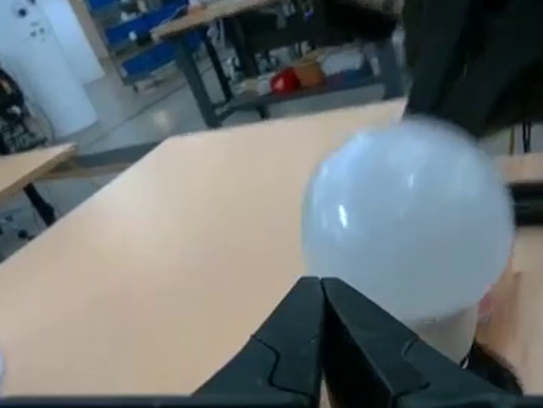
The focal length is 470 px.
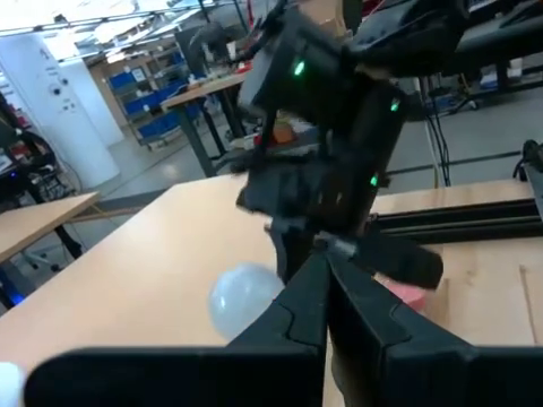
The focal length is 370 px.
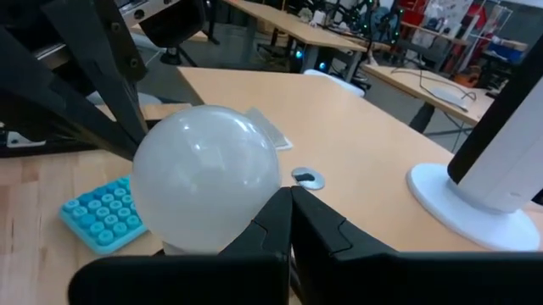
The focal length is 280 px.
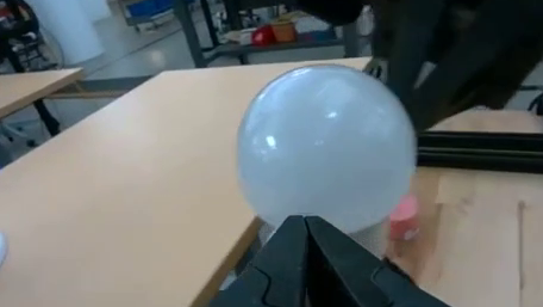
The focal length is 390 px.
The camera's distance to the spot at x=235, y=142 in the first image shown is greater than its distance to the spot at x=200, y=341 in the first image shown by 0.57 metres.
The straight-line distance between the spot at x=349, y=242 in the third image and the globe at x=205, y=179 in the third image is 0.06 metres.
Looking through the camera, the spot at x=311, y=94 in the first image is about 2.54 metres away.
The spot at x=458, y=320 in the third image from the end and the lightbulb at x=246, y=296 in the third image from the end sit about 0.26 metres from each other.
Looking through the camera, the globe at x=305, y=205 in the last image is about 0.12 metres away.
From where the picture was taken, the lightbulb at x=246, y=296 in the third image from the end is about 0.29 metres away.
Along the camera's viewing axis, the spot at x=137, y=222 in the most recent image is 0.59 metres out.
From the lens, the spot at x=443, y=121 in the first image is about 0.16 metres away.
